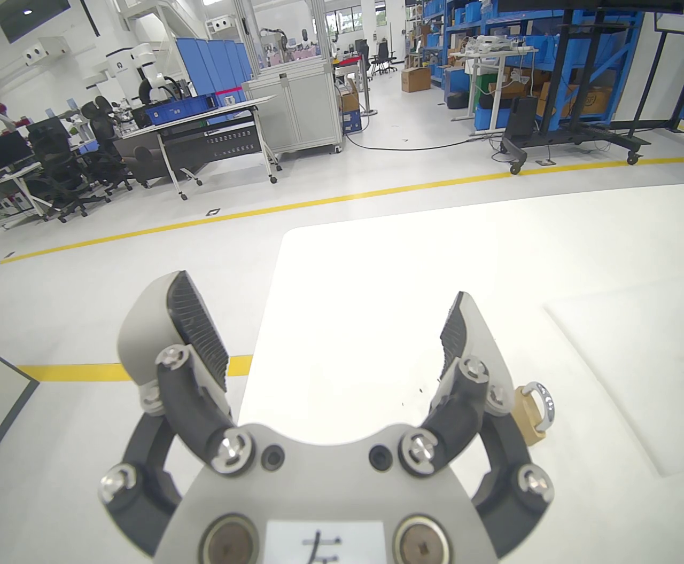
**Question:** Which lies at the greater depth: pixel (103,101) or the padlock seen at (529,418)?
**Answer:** pixel (103,101)

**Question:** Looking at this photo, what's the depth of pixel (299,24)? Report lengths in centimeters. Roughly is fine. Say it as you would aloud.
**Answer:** two hundred fifty-nine centimetres

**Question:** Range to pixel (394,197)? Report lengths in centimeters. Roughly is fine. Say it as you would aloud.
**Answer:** two hundred ten centimetres

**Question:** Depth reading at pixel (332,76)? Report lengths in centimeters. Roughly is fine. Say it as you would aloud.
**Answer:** two hundred sixty-six centimetres

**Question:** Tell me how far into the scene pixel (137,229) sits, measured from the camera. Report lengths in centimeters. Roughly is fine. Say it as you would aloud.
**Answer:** two hundred fifty-four centimetres

